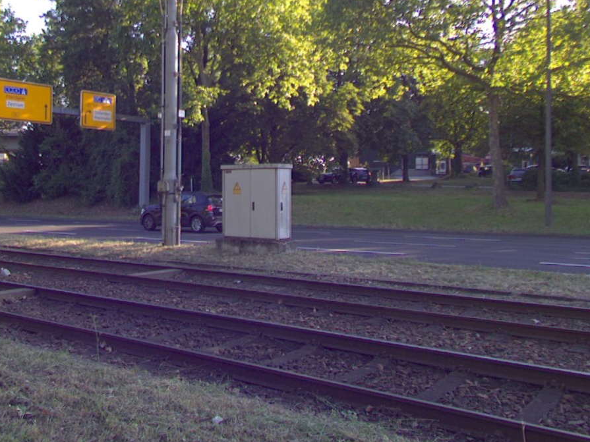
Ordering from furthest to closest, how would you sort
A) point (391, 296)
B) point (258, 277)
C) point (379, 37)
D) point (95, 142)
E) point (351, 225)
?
1. point (95, 142)
2. point (351, 225)
3. point (379, 37)
4. point (258, 277)
5. point (391, 296)

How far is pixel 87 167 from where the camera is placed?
46227 millimetres

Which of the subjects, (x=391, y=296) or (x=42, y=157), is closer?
(x=391, y=296)

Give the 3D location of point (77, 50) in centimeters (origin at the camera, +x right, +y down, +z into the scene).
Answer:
(-1447, -1115, 4188)

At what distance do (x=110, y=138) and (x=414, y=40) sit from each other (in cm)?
2344

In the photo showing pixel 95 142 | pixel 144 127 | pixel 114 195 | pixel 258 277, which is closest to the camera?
pixel 258 277

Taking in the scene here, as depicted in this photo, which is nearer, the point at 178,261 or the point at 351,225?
the point at 178,261

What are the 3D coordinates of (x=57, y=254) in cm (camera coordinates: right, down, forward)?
(-550, 79, 1466)

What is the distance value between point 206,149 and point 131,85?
12.7 metres

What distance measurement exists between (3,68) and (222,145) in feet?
54.4

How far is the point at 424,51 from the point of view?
32857 millimetres

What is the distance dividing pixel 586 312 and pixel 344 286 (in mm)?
3066

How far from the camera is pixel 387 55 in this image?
32856mm

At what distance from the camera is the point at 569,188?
49.0 metres

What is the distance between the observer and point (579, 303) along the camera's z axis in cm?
940

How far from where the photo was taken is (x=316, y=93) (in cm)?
3925

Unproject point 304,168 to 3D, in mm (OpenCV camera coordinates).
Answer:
(498, -3274, 42738)

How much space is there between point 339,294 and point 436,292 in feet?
4.48

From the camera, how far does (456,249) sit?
1900 cm

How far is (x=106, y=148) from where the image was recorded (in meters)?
44.3

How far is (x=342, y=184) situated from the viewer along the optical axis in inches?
2277

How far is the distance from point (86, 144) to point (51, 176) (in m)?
3.65
